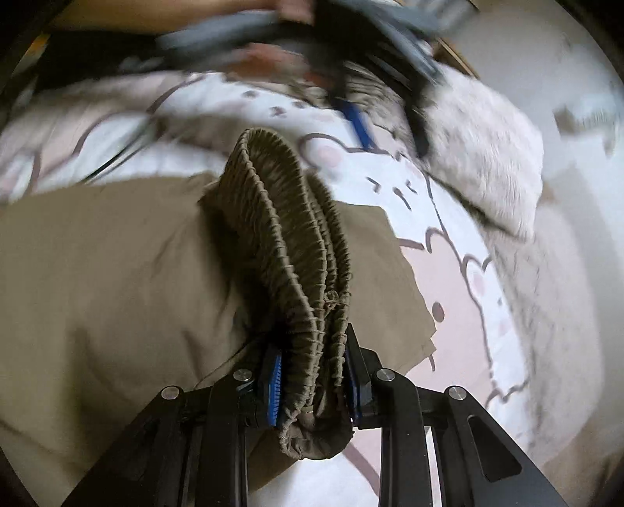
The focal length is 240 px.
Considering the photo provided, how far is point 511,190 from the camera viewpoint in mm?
351

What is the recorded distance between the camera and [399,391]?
6.7 centimetres

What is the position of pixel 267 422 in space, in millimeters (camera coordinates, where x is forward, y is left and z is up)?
(67, 17, -54)

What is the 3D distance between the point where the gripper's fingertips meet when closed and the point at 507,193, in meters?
0.480

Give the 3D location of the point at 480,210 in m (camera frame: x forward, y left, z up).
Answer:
(0.391, -0.330, 0.110)

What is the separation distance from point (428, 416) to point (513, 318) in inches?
19.34

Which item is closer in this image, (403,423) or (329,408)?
(403,423)

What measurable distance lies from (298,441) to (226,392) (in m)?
0.044

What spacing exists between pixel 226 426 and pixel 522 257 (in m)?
0.574

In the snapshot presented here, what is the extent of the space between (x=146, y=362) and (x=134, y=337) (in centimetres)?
1.7

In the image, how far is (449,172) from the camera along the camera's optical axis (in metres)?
0.385

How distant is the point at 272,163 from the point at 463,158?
427 mm

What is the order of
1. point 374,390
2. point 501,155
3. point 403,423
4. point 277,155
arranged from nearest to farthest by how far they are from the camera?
point 403,423 → point 374,390 → point 277,155 → point 501,155

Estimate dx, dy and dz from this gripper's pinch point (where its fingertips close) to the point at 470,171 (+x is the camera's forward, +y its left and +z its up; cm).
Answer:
(23.9, -29.8, 21.7)

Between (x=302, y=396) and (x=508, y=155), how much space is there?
563mm

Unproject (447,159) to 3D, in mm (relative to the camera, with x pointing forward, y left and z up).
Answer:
(381, -252, 203)

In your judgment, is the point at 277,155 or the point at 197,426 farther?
the point at 277,155

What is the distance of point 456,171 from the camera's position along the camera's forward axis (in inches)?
14.92

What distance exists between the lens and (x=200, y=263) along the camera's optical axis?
0.141m

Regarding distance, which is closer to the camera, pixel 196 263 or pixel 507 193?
pixel 196 263

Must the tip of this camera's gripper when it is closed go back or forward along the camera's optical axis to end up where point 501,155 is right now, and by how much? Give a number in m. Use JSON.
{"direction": "forward", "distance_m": 0.217}

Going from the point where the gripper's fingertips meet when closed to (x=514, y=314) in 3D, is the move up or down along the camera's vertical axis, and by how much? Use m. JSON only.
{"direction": "down", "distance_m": 0.069}

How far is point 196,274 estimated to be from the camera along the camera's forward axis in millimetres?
138

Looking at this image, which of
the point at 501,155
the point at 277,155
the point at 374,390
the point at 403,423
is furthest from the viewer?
the point at 501,155

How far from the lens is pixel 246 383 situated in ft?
0.252

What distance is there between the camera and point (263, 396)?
7.3 cm

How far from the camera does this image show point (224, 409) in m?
0.061
